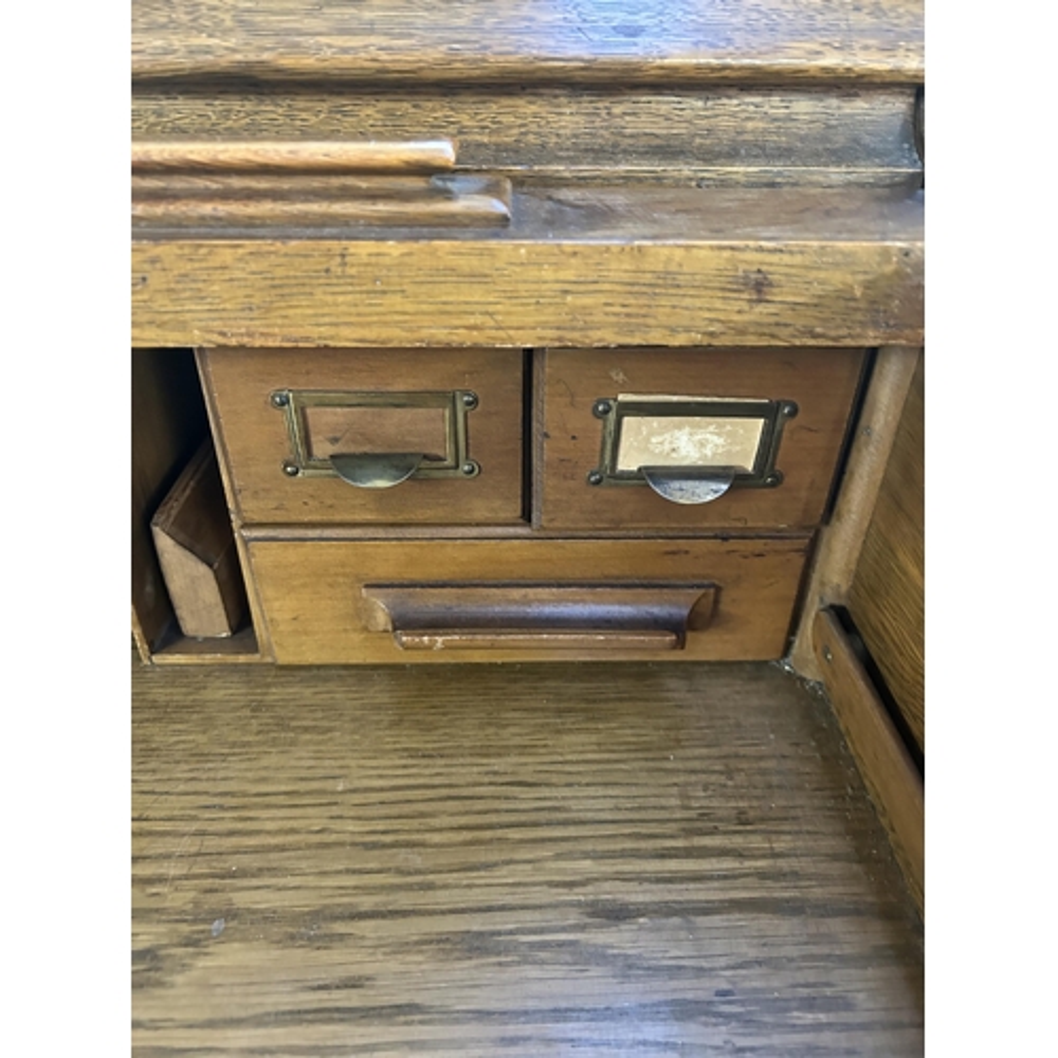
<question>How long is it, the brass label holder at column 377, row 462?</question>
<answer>7.0 centimeters</answer>
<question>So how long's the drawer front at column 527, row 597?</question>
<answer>23.2 centimeters</answer>
